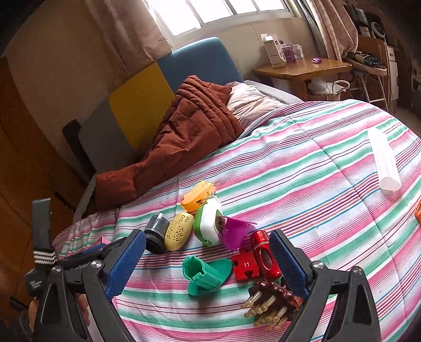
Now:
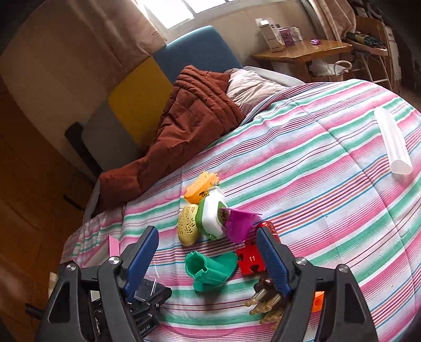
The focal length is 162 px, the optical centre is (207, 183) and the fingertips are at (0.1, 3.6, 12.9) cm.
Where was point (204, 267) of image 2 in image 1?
[202, 271]
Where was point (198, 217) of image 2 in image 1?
[196, 223]
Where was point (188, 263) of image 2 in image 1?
[185, 267]
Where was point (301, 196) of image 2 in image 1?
[294, 208]
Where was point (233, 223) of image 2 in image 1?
[229, 231]
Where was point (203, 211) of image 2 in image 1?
[201, 218]
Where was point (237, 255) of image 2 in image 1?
[232, 261]
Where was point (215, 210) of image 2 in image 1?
[213, 218]
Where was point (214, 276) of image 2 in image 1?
[210, 280]
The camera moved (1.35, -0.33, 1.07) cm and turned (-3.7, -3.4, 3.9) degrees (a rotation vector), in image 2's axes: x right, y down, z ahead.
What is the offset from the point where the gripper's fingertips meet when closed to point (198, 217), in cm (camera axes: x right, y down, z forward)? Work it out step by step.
Same point in image 1: (196, 223)
Lens distortion: small
Without the rotation = (196, 223) rotated by (3.7, 3.4, -3.9) degrees = (208, 212)
Shift in x = 208 - 198 = 10 px
Pixels from centre = 208 - 207 = 1 px
Depth = (focal length · move right - pixels from centre · move ahead) / shift = (162 · 1.35 - 1 · 1.07) / 10 = (218.7 - 1.07) / 10 = 217.63 / 10 = 21.8 cm
Right of the camera = (x - centre x) · depth / focal length = (198 - 207) · 21.8 / 162 = -1.2 cm
Down from the camera = (y - centre y) · depth / focal length = (217 - 183) · 21.8 / 162 = 4.6 cm
From the fingertips = (right, down, depth) - fingertips = (-1.2, 4.6, 21.8) - (0.1, 3.6, 12.9) = (-1.3, 1.0, 8.9) cm
Between the fingers? no
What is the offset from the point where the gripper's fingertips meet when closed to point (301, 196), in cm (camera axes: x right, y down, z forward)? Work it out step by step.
Same point in image 1: (294, 208)
Lens distortion: too large to triangulate
Depth by eye ≈ 20.4 cm
Right of the camera ≈ 13.5 cm
Down from the camera ≈ 1.8 cm
From the fingertips = (right, down, depth) - fingertips = (13.5, 1.8, 20.4) - (0.1, 3.6, 12.9) = (13.4, -1.8, 7.5) cm
Between the fingers? no
